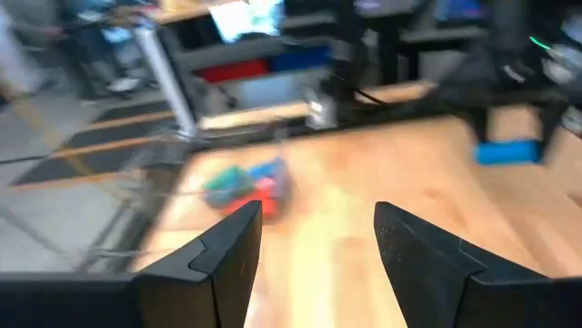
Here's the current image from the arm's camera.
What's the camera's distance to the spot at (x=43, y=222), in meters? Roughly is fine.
Roughly 2.08 m from the viewpoint.
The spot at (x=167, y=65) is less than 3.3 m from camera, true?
Yes
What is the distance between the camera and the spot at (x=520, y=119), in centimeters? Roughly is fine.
The spot at (x=520, y=119) sits about 54 cm away.
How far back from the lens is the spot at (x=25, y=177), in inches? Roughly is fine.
Depth: 106 in.
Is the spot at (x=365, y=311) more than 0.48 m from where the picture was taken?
No
